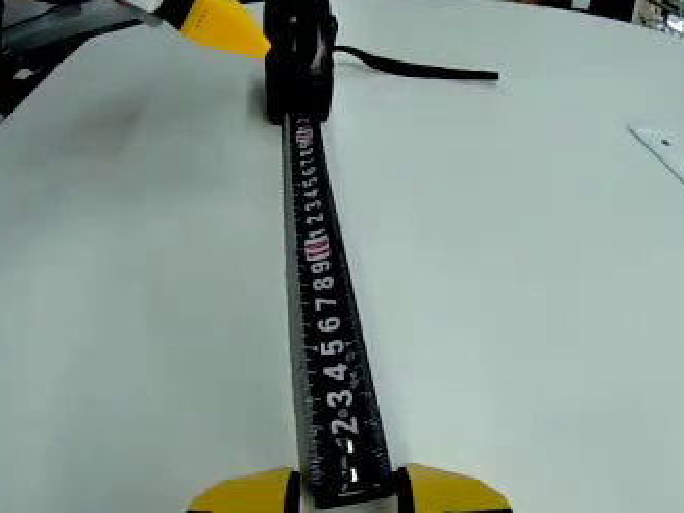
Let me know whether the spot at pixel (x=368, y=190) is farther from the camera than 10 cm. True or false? True.
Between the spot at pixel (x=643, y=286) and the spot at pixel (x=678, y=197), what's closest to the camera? It's the spot at pixel (x=643, y=286).
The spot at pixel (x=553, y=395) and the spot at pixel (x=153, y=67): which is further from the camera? That's the spot at pixel (x=153, y=67).
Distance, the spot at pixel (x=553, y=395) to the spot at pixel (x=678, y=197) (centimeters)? Roughly 20 cm in a straight line.
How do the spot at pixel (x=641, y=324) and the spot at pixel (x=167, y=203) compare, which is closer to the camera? Closer: the spot at pixel (x=641, y=324)
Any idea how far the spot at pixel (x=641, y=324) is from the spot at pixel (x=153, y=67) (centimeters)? They're about 46 cm apart.
